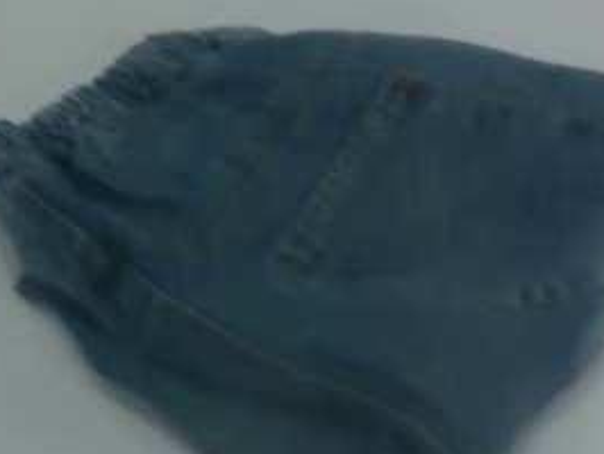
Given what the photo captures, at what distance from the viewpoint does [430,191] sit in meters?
0.580

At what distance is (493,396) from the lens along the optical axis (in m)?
0.516

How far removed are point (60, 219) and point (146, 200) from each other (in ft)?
0.123

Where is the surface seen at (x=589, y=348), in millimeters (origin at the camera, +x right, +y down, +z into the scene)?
(109, 47, 546)

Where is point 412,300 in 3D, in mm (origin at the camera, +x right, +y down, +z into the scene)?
(42, 28, 537)

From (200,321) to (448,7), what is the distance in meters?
0.280

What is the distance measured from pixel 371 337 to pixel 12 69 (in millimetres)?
293

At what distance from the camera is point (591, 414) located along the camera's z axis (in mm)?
551

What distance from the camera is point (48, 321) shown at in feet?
1.944

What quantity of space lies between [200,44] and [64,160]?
10.1cm

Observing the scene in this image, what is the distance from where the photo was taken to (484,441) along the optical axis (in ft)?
1.659

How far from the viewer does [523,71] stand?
2.087 feet

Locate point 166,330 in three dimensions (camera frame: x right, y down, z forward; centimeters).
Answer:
(-5.3, 4.0, 53.9)

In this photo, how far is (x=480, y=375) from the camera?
517 mm

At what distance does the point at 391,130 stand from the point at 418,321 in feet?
0.357

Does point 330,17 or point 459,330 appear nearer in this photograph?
point 459,330

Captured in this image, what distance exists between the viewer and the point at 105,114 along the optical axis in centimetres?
63.2

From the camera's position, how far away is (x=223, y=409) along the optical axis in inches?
20.79

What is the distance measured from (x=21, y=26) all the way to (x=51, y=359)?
0.240 meters
